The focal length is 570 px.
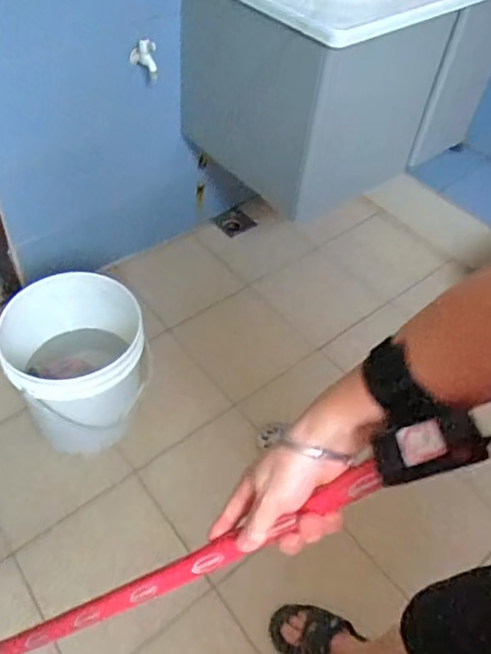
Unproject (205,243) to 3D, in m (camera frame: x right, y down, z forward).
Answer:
(-0.137, -0.288, 1.909)

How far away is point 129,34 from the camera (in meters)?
1.37

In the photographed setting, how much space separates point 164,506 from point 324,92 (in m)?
1.12

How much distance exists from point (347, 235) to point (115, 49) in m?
0.98

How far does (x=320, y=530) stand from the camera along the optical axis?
1.549 ft

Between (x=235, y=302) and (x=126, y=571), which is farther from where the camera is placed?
(x=235, y=302)

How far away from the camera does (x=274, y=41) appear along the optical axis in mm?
1254

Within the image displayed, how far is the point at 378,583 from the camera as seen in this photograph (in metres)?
1.24

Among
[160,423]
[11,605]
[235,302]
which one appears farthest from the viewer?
[235,302]

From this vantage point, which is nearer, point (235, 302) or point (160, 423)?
point (160, 423)

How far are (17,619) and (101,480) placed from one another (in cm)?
31.3

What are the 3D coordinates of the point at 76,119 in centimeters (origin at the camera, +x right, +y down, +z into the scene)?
(-53.3, -65.5, 168.8)

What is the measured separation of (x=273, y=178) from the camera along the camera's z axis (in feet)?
5.85

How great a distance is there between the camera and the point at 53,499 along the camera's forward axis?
4.335ft

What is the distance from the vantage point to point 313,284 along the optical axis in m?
1.79

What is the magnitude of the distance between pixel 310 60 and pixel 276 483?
1.19 meters

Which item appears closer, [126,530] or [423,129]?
[126,530]

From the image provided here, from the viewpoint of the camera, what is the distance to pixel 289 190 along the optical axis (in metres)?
1.84

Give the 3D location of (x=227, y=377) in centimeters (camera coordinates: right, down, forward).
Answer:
(-5.3, 13.0, 157.0)

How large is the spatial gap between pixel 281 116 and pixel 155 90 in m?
0.38

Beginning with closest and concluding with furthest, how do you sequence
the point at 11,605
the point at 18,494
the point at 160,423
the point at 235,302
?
the point at 11,605 → the point at 18,494 → the point at 160,423 → the point at 235,302

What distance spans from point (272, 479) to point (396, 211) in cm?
163.2

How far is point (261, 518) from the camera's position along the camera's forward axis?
0.47m
